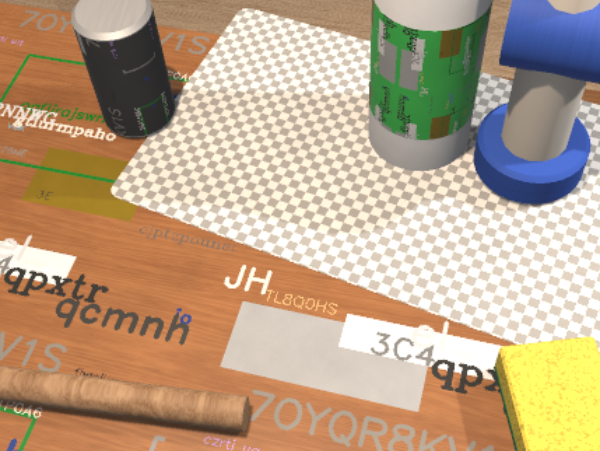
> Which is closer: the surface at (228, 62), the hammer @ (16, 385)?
hammer @ (16, 385)
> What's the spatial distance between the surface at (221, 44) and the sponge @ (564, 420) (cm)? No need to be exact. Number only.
48
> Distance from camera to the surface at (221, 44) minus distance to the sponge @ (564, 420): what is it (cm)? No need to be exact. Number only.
27
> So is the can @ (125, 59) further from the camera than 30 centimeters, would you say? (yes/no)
yes
